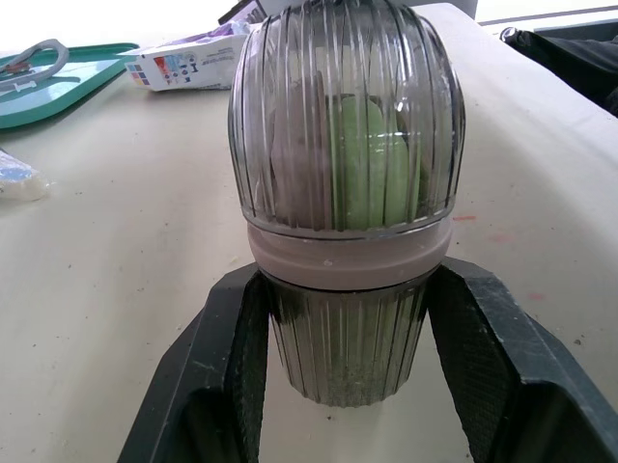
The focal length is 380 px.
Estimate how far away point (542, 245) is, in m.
0.176
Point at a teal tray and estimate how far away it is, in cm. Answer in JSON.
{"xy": [71, 86], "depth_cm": 42.5}
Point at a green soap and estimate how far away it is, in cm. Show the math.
Pixel: (368, 145)
Opposite edges: (368, 99), (373, 227)
Size in the image = √((373 - 368)² + (227 - 99)²) = 128 px
Physical size ≈ 2.2 cm
Distance = focal length · physical size / size in the image = 380 · 2.2 / 128 = 6.5 cm
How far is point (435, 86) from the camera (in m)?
0.069
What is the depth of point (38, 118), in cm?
36.6
